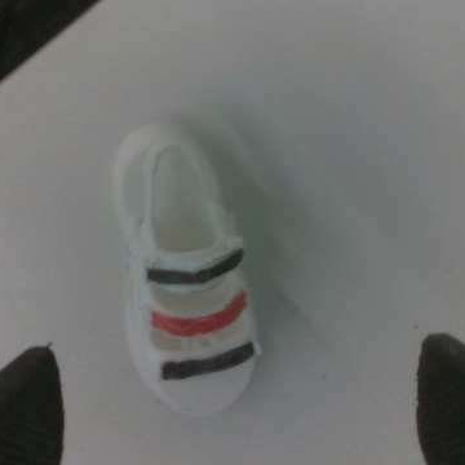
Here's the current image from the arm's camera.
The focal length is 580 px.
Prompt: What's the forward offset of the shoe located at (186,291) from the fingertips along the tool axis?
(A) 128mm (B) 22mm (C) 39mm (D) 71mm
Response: (A)

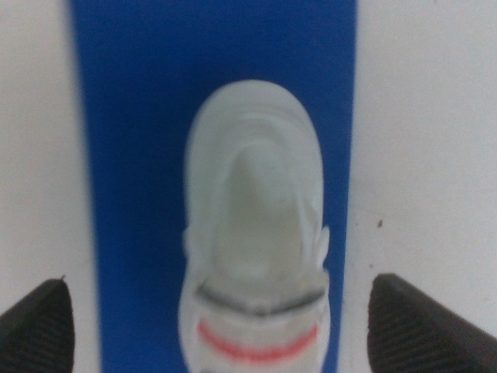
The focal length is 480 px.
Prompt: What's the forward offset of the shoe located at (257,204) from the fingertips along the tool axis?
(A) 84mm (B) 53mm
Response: (B)

